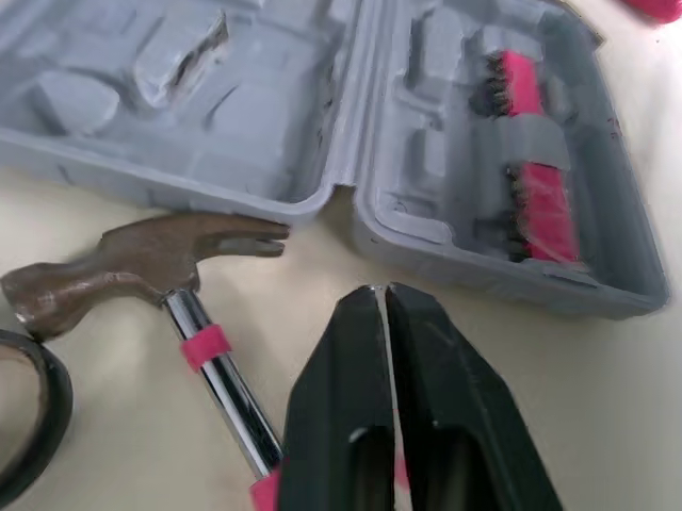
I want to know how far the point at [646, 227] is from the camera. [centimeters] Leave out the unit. 16.3
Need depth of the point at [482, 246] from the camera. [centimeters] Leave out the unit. 14.5
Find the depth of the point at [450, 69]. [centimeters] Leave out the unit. 19.2
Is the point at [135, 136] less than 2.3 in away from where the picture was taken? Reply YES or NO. NO
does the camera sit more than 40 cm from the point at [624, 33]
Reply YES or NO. NO
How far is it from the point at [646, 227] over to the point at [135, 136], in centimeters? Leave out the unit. 19.2
